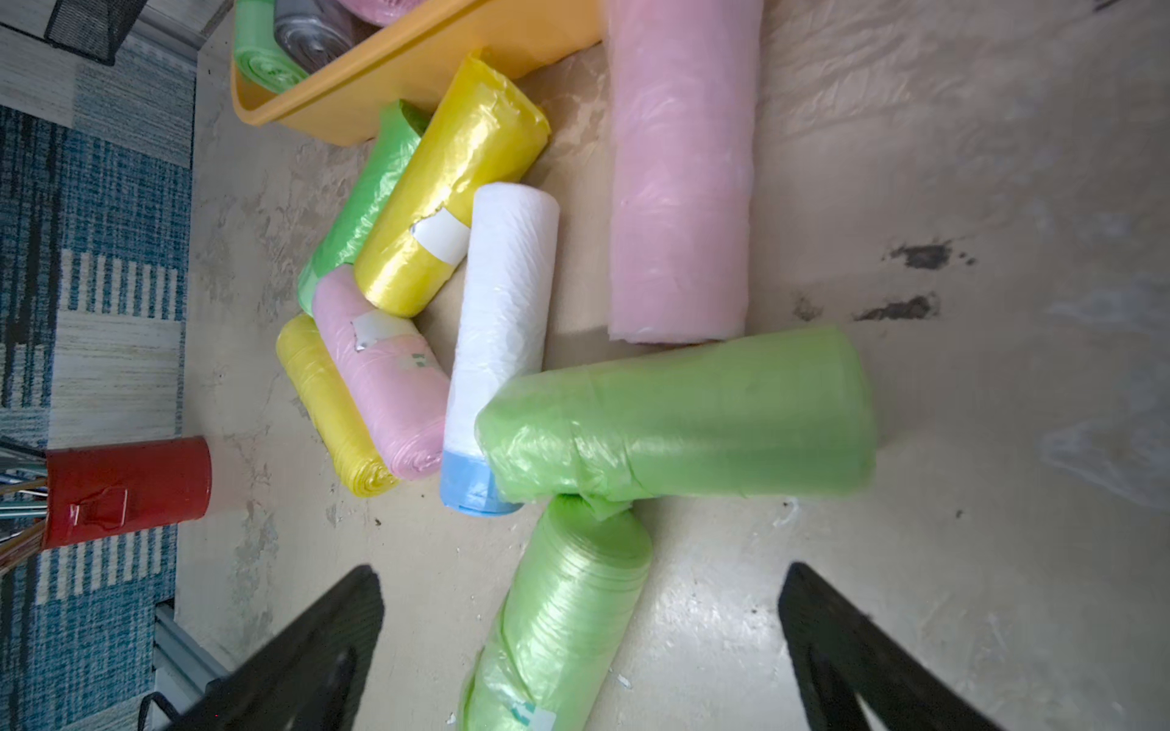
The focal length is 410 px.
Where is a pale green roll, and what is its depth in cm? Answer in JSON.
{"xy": [565, 607], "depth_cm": 15.7}
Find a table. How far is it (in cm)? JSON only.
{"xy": [888, 571], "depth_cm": 14.1}
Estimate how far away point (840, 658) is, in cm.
7.6
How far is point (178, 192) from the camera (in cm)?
59.1
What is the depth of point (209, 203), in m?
0.51
